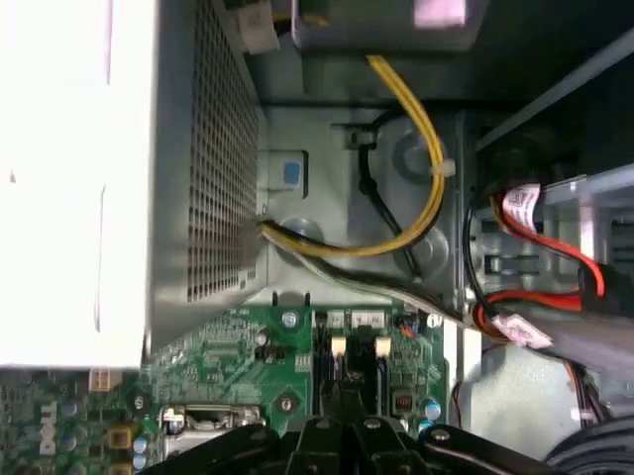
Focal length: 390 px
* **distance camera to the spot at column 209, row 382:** 7.9 in
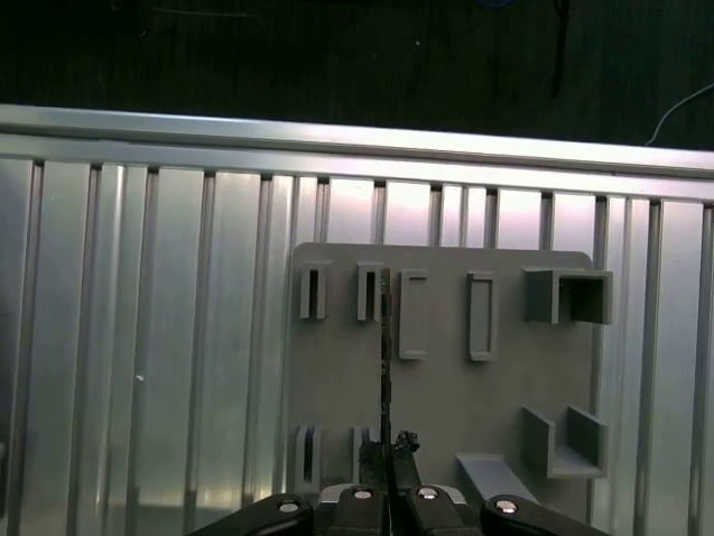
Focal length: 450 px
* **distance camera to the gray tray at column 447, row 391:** 11.9 in
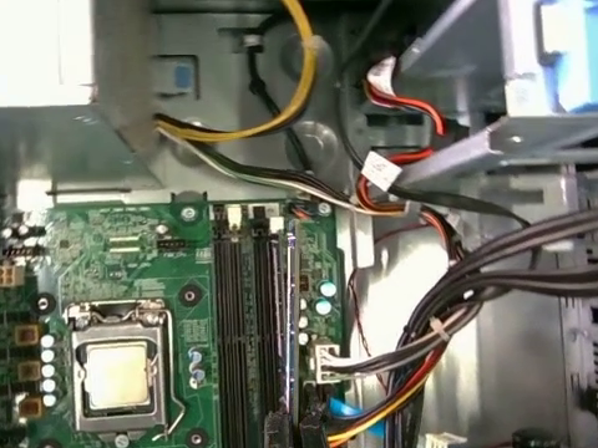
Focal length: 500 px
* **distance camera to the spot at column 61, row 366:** 9.5 in
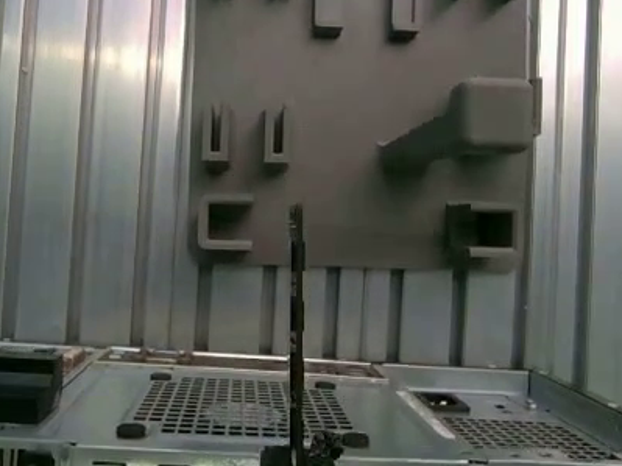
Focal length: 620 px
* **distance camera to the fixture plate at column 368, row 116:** 15.0 in
